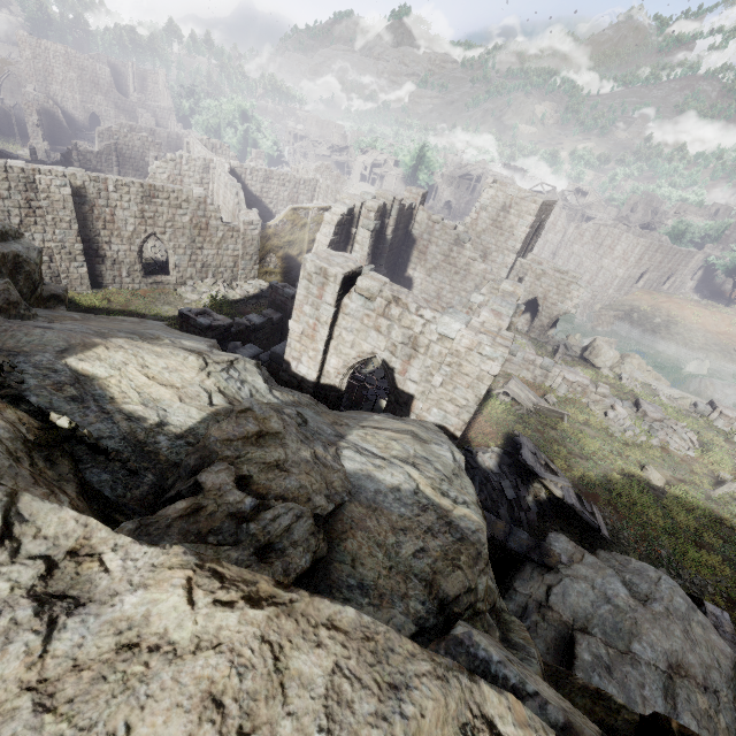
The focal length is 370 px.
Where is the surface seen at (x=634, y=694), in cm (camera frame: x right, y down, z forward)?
(608, 744, 840)

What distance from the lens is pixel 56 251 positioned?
20.3 metres

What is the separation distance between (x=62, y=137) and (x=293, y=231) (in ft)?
177

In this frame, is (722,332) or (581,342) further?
(722,332)

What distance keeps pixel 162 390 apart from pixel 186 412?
0.67 m

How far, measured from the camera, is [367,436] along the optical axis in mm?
6129

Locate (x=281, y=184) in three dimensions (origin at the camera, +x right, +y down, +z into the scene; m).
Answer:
(-7.93, -16.76, 33.62)

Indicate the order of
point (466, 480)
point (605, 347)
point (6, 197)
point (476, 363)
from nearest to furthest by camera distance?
point (466, 480)
point (476, 363)
point (6, 197)
point (605, 347)

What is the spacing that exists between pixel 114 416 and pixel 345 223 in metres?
16.7

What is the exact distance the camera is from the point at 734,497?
1745 cm

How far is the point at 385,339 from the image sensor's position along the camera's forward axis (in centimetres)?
1040

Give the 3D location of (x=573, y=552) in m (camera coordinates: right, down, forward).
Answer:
(6.65, 5.98, 11.91)

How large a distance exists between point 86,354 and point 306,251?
23.8 metres

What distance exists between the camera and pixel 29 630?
1431 millimetres

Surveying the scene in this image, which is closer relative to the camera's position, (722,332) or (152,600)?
(152,600)

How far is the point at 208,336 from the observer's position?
13578 millimetres

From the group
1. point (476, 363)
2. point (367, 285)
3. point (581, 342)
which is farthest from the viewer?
point (581, 342)

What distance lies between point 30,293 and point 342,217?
1308cm

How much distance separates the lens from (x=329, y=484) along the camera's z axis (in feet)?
15.2

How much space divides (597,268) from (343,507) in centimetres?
5804

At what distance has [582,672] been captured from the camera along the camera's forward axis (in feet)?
28.2

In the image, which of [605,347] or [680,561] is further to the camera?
[605,347]

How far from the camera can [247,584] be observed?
5.99 ft
